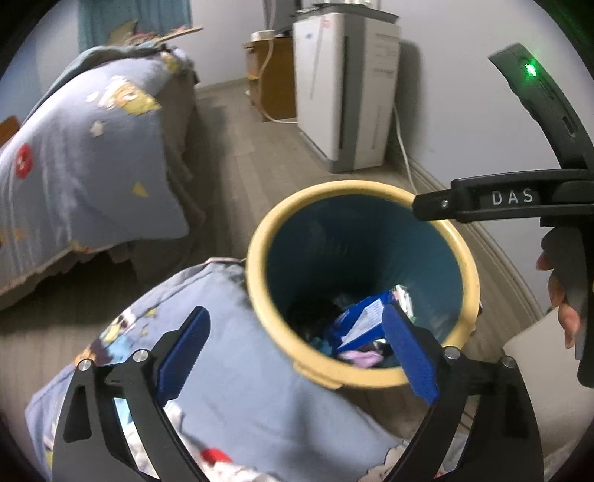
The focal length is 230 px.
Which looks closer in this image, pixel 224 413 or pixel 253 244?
pixel 224 413

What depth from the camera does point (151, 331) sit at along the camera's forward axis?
195mm

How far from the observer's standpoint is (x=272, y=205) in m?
0.68

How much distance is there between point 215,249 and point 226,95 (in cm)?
195.6

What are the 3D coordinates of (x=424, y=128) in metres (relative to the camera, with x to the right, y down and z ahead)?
(0.421, -0.384, 0.597)

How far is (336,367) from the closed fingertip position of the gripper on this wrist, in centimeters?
7.2

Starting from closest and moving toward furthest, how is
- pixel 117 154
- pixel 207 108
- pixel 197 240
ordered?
pixel 117 154, pixel 197 240, pixel 207 108

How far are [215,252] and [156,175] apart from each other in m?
0.29

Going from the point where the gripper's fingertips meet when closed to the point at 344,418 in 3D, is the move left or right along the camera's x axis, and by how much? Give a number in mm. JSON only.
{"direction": "right", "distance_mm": 40}

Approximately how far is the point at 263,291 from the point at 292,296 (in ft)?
0.57

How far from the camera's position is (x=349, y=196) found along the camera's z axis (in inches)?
12.04

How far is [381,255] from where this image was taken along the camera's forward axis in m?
0.37

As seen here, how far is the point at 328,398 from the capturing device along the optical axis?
6.46 inches

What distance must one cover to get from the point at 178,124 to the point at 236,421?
0.98 metres

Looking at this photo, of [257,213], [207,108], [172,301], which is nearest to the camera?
[172,301]

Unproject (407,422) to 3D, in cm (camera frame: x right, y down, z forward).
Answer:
(20.8, 33.5, 29.5)

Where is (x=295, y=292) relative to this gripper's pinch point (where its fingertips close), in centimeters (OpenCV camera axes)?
(-0.2, 4.4, 24.4)

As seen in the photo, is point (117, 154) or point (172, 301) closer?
point (172, 301)

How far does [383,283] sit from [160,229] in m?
0.43

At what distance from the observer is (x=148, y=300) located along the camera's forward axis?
221mm

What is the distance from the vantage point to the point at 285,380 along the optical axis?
17.4 centimetres

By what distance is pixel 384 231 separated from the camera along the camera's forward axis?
0.34 m

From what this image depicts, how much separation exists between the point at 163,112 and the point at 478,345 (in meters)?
1.07

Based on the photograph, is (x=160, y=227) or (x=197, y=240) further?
(x=197, y=240)

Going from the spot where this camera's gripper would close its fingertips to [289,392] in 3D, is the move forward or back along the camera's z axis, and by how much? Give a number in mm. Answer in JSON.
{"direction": "forward", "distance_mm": 36}

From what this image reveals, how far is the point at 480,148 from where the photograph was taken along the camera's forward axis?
42.6 cm

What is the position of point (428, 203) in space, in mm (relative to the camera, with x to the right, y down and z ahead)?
(84, -26, 127)
